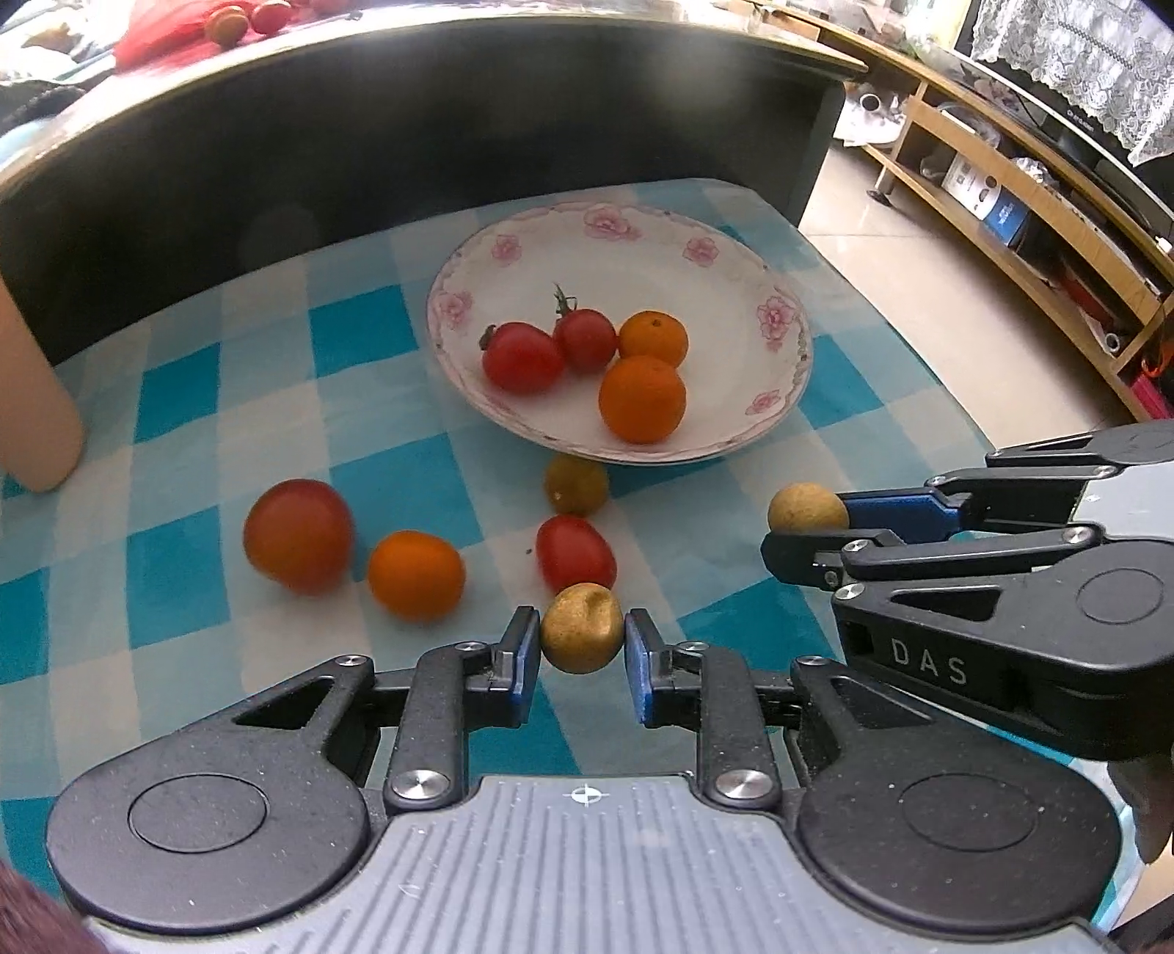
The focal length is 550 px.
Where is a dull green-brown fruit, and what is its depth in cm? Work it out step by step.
Position in the image: (577, 483)
Opposite edges: (543, 481), (608, 490)
Span in the image = √((608 - 543)² + (490 - 481)²) = 66 px
Physical span ≈ 2.6 cm
Depth = focal length × physical span / span in the image = 550 × 2.6 / 66 = 21.7 cm
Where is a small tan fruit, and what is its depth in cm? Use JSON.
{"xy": [582, 628], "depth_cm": 13.9}
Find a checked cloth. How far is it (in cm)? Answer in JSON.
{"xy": [177, 551], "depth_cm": 19.5}
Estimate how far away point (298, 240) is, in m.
0.280
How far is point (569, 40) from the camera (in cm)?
23.2
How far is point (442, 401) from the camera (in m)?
0.250
